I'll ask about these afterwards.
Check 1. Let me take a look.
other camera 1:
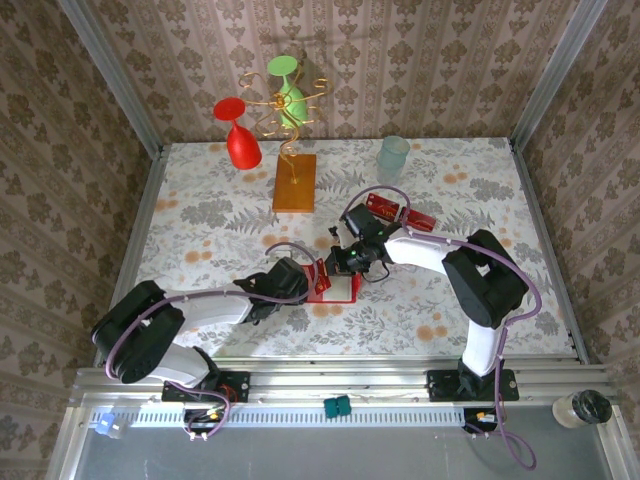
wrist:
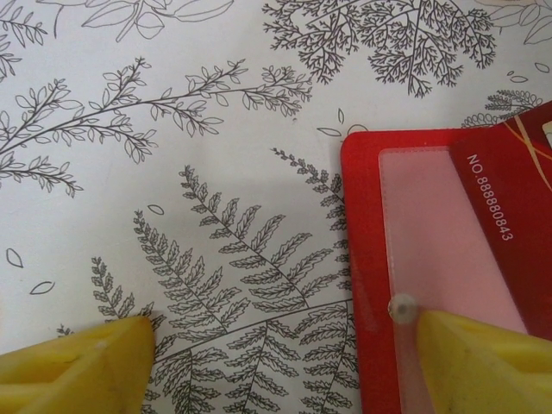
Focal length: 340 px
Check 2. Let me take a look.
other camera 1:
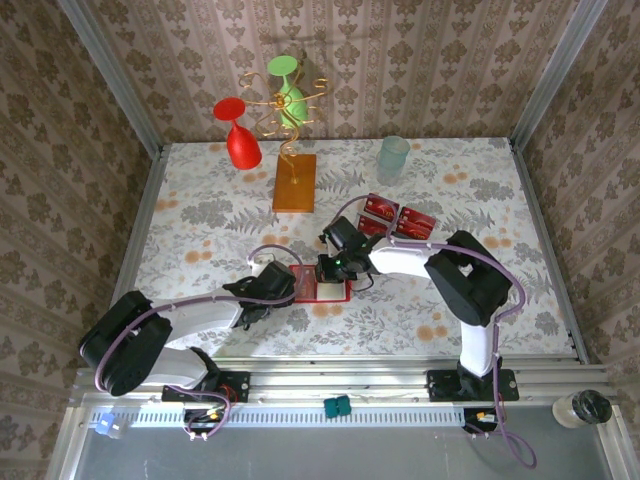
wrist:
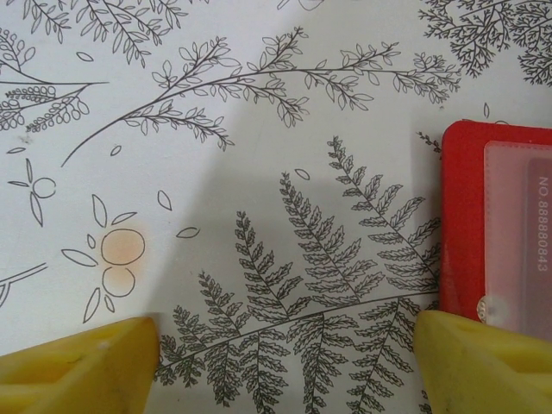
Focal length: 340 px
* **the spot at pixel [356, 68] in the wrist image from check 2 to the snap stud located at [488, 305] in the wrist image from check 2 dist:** 3.3 inches.
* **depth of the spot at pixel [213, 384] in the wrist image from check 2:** 3.7 inches.
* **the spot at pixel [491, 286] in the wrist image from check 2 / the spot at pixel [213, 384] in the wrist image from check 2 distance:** 3.3 inches.
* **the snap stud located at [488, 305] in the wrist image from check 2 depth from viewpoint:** 3.7 inches.
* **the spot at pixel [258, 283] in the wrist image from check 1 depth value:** 3.9 inches.
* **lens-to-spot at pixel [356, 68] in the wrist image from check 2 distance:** 4.4 inches.
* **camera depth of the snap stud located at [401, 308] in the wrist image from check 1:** 3.9 inches.
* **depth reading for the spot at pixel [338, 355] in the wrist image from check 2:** 3.8 inches.
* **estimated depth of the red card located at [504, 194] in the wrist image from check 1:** 3.7 inches.
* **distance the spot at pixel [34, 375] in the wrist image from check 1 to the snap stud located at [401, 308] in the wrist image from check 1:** 3.6 inches.
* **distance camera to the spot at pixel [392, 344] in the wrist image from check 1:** 3.8 inches.
